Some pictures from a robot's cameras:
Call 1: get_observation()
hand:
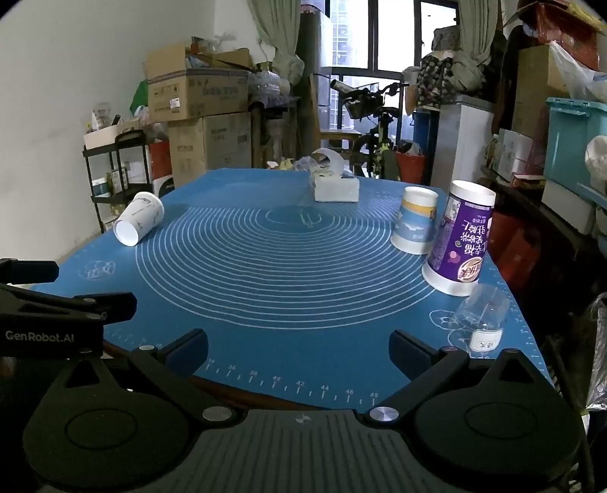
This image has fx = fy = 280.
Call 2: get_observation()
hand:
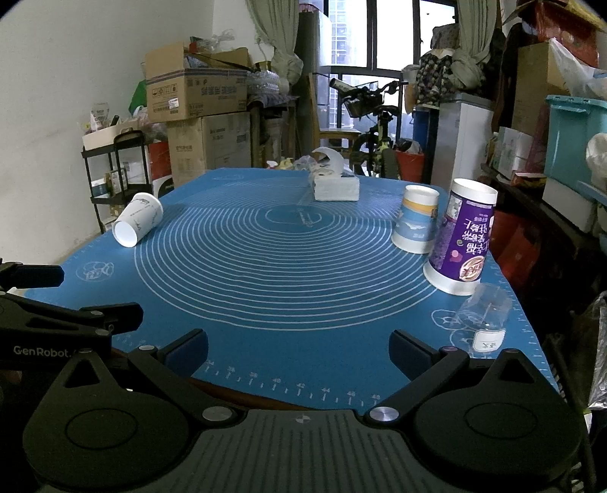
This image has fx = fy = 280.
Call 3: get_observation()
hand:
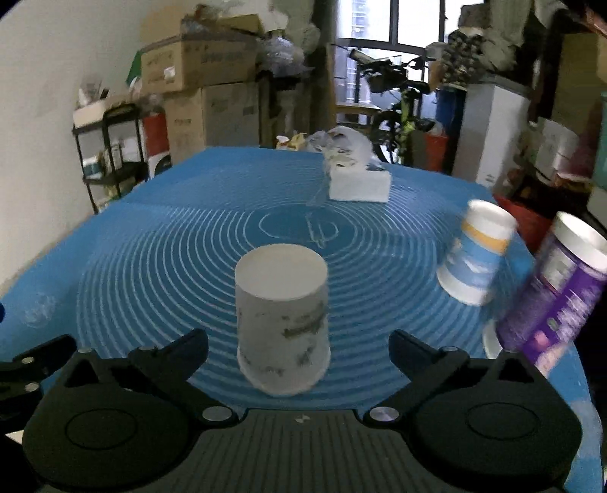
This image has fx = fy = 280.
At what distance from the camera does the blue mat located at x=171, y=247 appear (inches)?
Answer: About 12.1 inches
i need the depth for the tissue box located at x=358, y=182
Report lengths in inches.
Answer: About 15.1 inches
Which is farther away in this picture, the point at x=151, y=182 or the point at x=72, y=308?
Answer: The point at x=151, y=182
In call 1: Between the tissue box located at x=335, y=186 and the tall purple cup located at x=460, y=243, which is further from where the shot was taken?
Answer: The tissue box
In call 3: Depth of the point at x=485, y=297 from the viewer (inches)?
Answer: About 9.3 inches
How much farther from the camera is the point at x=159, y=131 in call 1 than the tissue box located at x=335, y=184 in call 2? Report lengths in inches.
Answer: 25.2 inches
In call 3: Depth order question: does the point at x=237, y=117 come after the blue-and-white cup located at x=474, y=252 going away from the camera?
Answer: Yes
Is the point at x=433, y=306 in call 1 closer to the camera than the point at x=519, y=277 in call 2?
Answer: Yes
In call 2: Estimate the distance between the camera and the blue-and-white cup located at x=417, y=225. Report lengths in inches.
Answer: About 14.4 inches
